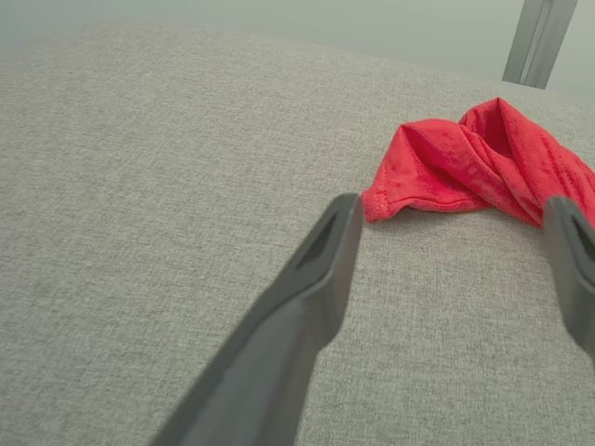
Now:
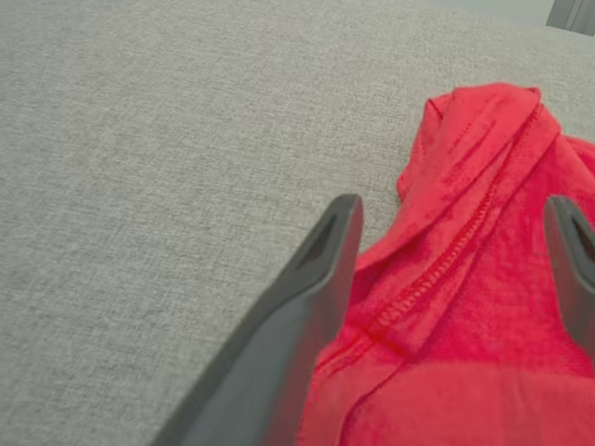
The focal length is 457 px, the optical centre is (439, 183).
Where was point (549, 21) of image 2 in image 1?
[505, 77]
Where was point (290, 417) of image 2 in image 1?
on the gripper
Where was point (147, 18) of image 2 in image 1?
[143, 79]
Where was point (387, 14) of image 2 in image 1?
[353, 73]
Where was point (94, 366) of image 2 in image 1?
[108, 354]
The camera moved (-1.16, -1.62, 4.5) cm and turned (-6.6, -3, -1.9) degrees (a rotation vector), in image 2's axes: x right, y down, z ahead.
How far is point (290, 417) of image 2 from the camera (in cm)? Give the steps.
In image 1: it moves with the camera, so can't triangulate
Depth by eye ≈ 6.8 cm
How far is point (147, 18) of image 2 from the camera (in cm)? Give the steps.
In image 1: (143, 79)
Lens distortion: small
Corrected for the turn = (143, 79) rotated by (6.6, 3, 1.9) degrees = (171, 17)
Parallax in x = 171 - 147 = 24 px
Pixels from centre = 171 - 439 = -268 px
Depth = (focal length * move right - pixels from centre * move ahead) / parallax = (457 * (-1.16) - (-268) * 4.5) / 24 = (-530.12 - (-1206)) / 24 = 675.88 / 24 = 28.2 cm
